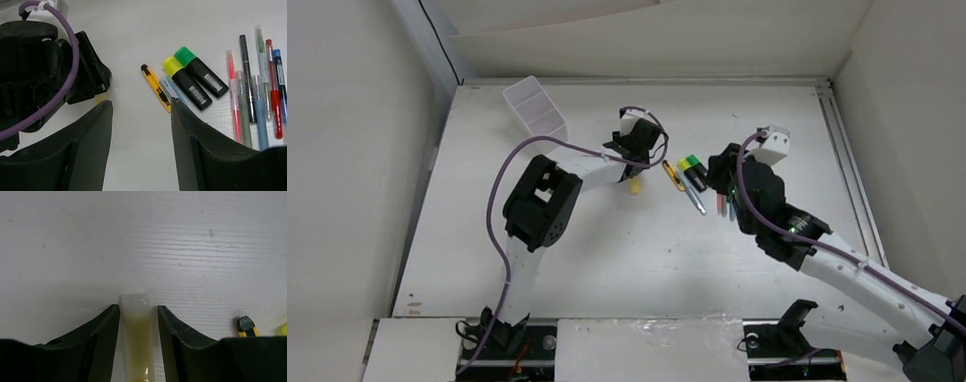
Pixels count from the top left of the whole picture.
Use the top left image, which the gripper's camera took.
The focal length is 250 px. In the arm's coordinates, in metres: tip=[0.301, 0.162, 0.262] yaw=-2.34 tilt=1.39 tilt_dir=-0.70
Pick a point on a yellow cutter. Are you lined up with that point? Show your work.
Yellow cutter: pixel (155, 87)
Going straight down, the gripper lands at: (211, 161)
Gap right in the image ≈ -0.076 m
Gap up in the image ≈ 0.124 m
Image right, in the arm's axes = (cos(yaw), sin(yaw)) = (cos(-2.34), sin(-2.34)) = (-0.696, -0.718)
Image up, in the arm's axes = (-sin(yaw), cos(yaw)) = (0.718, -0.696)
Move = gap right × image right + gap up × image up = -0.076 × (-0.696, -0.718) + 0.124 × (0.718, -0.696) = (0.142, -0.032) m
Target = tip + move = (0.301, 0.162) + (0.142, -0.032) = (0.443, 0.130) m
Length of the move = √(0.142² + (-0.032)²) = 0.146 m
Lined up (within 0.02 m)? 0.146 ≥ 0.02, so no
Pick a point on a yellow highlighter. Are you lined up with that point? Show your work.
Yellow highlighter: pixel (186, 83)
Going straight down, the gripper lands at: (211, 161)
Gap right in the image ≈ -0.021 m
Gap up in the image ≈ 0.116 m
Image right, in the arm's axes = (cos(yaw), sin(yaw)) = (cos(-2.34), sin(-2.34)) = (-0.696, -0.718)
Image up, in the arm's axes = (-sin(yaw), cos(yaw)) = (0.718, -0.696)
Move = gap right × image right + gap up × image up = -0.021 × (-0.696, -0.718) + 0.116 × (0.718, -0.696) = (0.098, -0.066) m
Target = tip + move = (0.301, 0.162) + (0.098, -0.066) = (0.399, 0.096) m
Length of the move = √(0.098² + (-0.066)²) = 0.118 m
Lined up (within 0.02 m)? 0.118 ≥ 0.02, so no
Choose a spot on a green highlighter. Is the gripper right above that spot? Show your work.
Green highlighter: pixel (200, 72)
Going straight down, the gripper lands at: (211, 161)
Gap right in the image ≈ 0.004 m
Gap up in the image ≈ 0.130 m
Image right, in the arm's axes = (cos(yaw), sin(yaw)) = (cos(-2.34), sin(-2.34)) = (-0.696, -0.718)
Image up, in the arm's axes = (-sin(yaw), cos(yaw)) = (0.718, -0.696)
Move = gap right × image right + gap up × image up = 0.004 × (-0.696, -0.718) + 0.130 × (0.718, -0.696) = (0.091, -0.093) m
Target = tip + move = (0.301, 0.162) + (0.091, -0.093) = (0.392, 0.069) m
Length of the move = √(0.091² + (-0.093)²) = 0.130 m
Lined up (within 0.02 m)? 0.130 ≥ 0.02, so no
